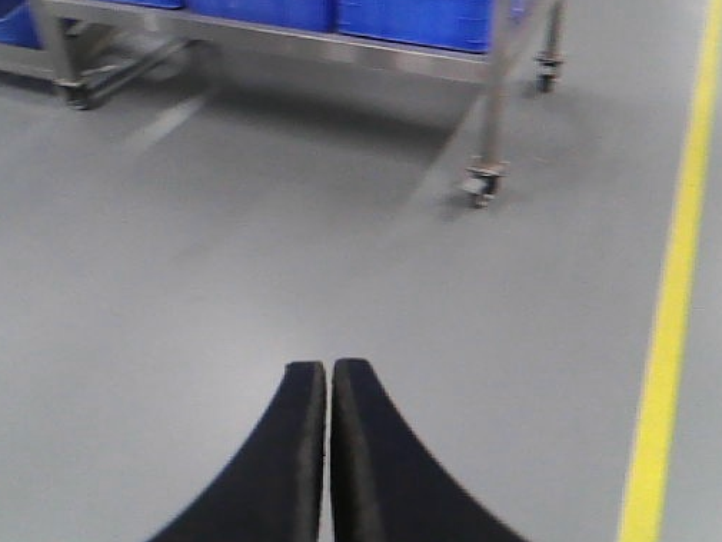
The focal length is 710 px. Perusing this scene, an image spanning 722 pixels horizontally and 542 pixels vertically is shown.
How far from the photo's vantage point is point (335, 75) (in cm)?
254.2

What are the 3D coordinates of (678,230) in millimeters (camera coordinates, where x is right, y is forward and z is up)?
(786, 1801, 101)

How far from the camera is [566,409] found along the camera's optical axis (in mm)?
1380

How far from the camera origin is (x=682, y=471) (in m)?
1.28

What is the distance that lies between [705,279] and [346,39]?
1.04 m

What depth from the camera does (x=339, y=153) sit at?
2.12 metres

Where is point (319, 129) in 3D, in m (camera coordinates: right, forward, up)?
(-0.133, 2.244, 0.456)

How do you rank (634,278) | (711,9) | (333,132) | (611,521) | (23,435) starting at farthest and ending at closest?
(711,9)
(333,132)
(634,278)
(23,435)
(611,521)

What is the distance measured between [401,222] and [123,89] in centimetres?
128.8

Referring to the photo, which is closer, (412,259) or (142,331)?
(142,331)

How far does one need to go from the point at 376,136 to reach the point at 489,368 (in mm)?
991

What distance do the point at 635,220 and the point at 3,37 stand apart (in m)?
2.13

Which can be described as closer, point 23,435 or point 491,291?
point 23,435

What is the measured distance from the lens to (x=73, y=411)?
1.39m

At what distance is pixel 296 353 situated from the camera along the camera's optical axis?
1500 millimetres

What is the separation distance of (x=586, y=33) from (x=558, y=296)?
1.59 metres

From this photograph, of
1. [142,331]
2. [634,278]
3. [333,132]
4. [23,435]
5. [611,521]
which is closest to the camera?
[611,521]

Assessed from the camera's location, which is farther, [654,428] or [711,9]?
[711,9]

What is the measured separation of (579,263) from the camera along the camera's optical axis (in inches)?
67.29

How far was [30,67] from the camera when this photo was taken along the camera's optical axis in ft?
7.96

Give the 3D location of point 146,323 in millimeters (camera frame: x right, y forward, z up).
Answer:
(-482, 1573, -119)

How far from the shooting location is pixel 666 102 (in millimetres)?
2323

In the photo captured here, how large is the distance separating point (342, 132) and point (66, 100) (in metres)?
1.01
